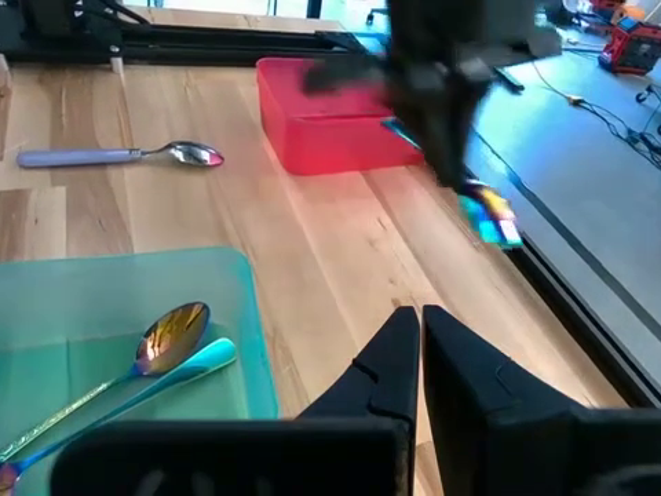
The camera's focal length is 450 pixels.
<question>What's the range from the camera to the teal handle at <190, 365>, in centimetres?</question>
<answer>about 27.8 centimetres</answer>
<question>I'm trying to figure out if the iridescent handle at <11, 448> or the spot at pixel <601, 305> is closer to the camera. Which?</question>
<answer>the iridescent handle at <11, 448></answer>
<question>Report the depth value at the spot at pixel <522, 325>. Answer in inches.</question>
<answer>about 14.3 inches</answer>
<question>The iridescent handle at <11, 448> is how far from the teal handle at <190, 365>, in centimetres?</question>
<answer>about 9.3 centimetres</answer>
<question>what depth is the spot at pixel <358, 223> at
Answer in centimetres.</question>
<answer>about 41.9 centimetres</answer>
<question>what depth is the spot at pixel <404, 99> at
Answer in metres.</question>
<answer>about 0.285 metres</answer>
